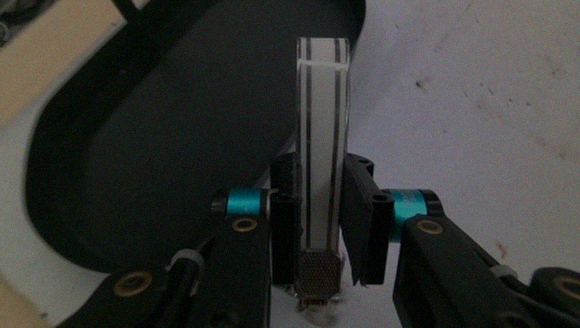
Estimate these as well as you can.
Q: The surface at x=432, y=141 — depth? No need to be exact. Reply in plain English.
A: The distance between the lens and the surface at x=432, y=141 is 23 cm.
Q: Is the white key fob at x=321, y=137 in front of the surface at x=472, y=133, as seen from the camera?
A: Yes
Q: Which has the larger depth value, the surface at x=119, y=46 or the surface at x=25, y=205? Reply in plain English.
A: Of the two, the surface at x=119, y=46 and the surface at x=25, y=205, the farther is the surface at x=119, y=46.
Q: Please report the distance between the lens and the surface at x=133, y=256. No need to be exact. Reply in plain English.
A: From the viewpoint of this photo, the surface at x=133, y=256 is 20 cm away.
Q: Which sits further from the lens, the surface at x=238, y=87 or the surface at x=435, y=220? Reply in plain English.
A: In terms of distance to the camera, between the surface at x=435, y=220 and the surface at x=238, y=87 the larger belongs to the surface at x=238, y=87.
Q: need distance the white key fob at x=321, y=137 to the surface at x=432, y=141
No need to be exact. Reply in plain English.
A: The Euclidean distance from the white key fob at x=321, y=137 to the surface at x=432, y=141 measures 17 cm.
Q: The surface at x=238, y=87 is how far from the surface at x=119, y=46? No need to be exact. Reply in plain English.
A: Straight-line distance, the surface at x=119, y=46 to the surface at x=238, y=87: 9 cm.
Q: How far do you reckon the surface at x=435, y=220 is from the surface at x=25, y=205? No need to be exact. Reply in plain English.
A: A straight line from the surface at x=435, y=220 to the surface at x=25, y=205 would be 23 cm long.
